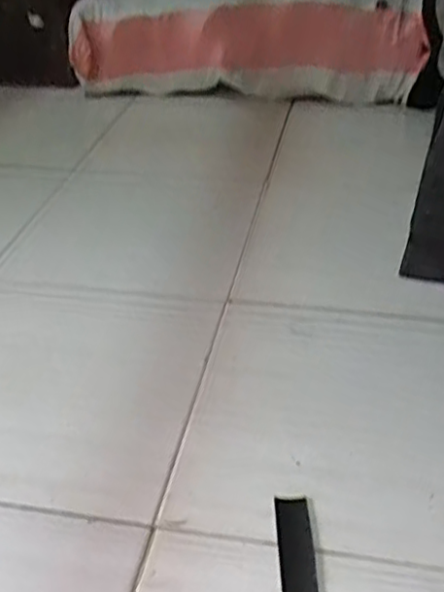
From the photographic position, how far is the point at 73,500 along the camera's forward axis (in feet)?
2.265

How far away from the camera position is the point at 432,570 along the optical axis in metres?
0.611

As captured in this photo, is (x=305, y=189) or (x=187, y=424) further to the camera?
(x=305, y=189)

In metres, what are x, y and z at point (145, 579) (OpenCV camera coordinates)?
(-0.073, 0.269, 0.605)

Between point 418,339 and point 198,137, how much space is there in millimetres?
930

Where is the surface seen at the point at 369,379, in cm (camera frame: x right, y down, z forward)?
(19.1, 10.9, 83.9)

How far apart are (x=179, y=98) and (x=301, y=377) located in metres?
0.978

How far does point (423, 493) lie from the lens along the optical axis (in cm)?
67.4

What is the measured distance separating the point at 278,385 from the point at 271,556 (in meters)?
0.248

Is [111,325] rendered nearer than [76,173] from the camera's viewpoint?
Yes

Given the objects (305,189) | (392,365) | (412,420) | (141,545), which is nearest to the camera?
(141,545)

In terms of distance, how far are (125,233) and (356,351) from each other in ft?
1.834

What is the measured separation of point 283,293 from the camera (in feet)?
3.165

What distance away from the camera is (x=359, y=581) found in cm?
60.3

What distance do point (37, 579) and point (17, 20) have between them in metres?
1.426

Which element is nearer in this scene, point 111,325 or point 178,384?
point 178,384

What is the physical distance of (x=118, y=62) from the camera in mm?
1562

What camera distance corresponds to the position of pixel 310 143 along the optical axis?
138.2 centimetres

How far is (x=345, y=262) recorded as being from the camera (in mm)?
1077

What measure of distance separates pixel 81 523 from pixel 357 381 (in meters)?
0.385

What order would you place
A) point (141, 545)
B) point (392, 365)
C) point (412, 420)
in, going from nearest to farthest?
1. point (141, 545)
2. point (412, 420)
3. point (392, 365)

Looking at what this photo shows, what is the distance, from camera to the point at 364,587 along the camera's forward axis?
59.7 centimetres

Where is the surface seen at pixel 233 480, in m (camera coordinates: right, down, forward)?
(0.013, 0.200, 0.697)
